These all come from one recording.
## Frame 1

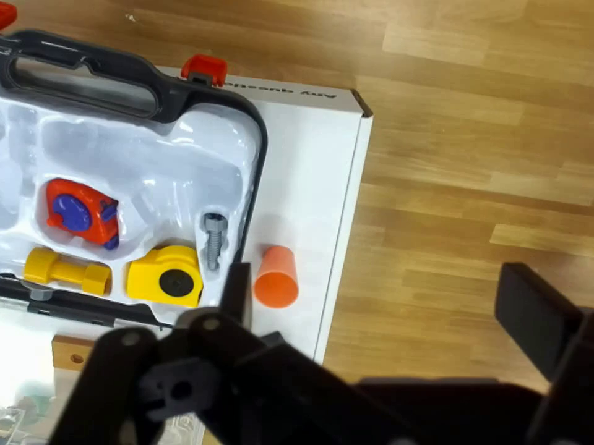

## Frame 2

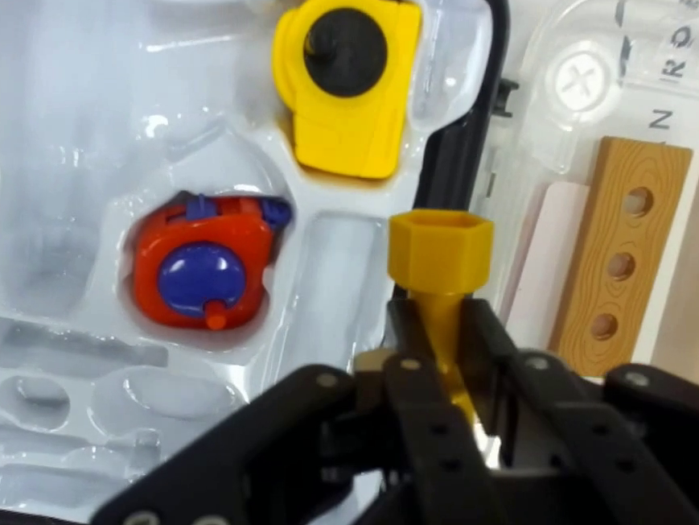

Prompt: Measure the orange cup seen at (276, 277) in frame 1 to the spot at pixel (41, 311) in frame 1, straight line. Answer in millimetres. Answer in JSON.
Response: {"value_mm": 211}

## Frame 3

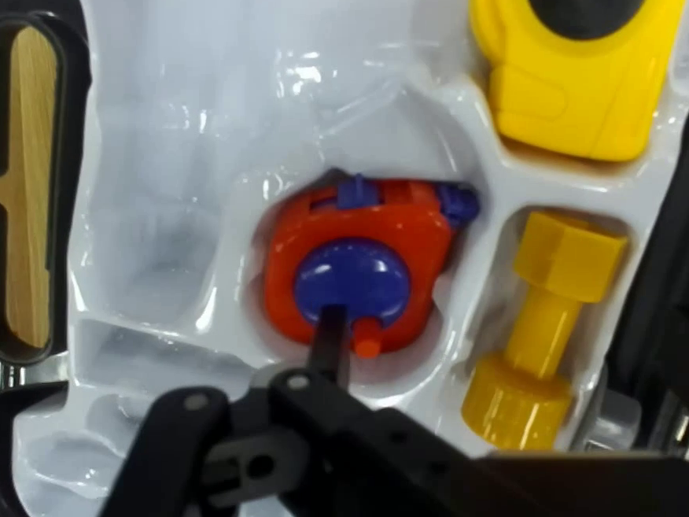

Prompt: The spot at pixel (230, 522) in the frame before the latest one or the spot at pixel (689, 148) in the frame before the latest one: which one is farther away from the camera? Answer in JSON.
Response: {"value": "spot at pixel (689, 148) in the frame before the latest one"}

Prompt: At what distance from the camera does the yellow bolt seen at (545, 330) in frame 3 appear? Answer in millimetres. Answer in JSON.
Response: {"value_mm": 146}

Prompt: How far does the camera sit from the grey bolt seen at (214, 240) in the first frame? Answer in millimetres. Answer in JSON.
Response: {"value_mm": 374}

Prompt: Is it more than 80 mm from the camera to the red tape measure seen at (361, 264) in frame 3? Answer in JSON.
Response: {"value": true}

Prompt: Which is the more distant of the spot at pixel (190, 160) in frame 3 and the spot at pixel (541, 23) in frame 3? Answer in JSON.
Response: {"value": "spot at pixel (190, 160) in frame 3"}

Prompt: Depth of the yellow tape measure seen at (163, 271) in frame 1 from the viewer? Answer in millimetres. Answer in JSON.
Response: {"value_mm": 379}

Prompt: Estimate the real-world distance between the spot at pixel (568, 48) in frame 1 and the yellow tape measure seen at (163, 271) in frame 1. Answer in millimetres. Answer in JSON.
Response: {"value_mm": 452}

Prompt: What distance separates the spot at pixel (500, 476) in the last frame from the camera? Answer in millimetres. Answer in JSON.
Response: {"value_mm": 82}

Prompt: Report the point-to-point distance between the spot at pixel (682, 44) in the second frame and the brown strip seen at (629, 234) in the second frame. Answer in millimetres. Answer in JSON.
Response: {"value_mm": 83}

